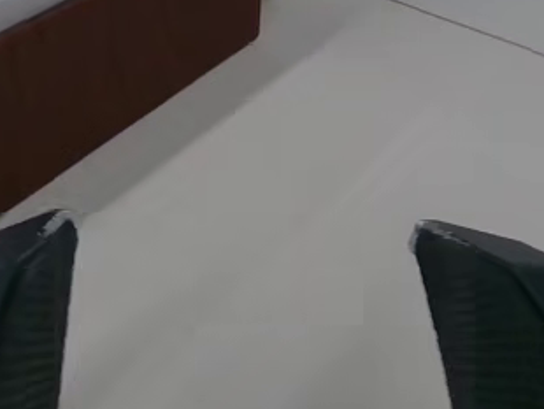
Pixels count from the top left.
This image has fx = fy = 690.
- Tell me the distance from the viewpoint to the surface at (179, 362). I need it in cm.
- 15.3 centimeters, roughly.
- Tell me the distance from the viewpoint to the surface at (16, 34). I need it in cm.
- 16.7 centimeters, roughly.
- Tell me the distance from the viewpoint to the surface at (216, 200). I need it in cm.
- 19.6 centimeters, roughly.
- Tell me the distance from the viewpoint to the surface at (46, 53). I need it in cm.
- 17.8 centimeters, roughly.
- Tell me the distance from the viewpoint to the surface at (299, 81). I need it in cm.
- 23.8 centimeters, roughly.
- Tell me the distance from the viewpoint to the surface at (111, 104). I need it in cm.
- 20.8 centimeters, roughly.
